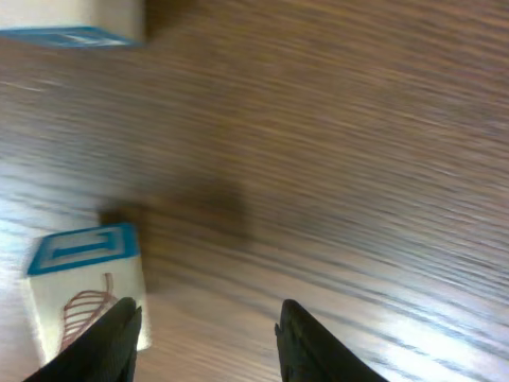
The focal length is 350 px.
> Left of the end effector or right of it, where's the block seen at 84,274?
left
> How far is the block seen at 84,274 from the tool's pointing line, up or down, in the wrist camera image? Answer in mm. Use signs: + is down.
-9
> How far ahead, along the approach direction, is the block seen at 84,274 from the gripper fingers? Answer in mm.
6
